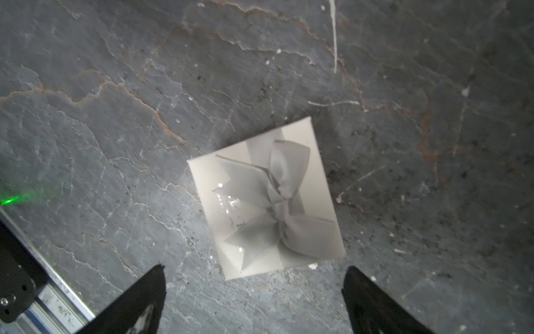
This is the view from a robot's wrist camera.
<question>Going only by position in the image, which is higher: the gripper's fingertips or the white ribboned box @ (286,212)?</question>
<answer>the white ribboned box @ (286,212)</answer>
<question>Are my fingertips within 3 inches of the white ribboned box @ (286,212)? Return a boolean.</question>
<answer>true</answer>
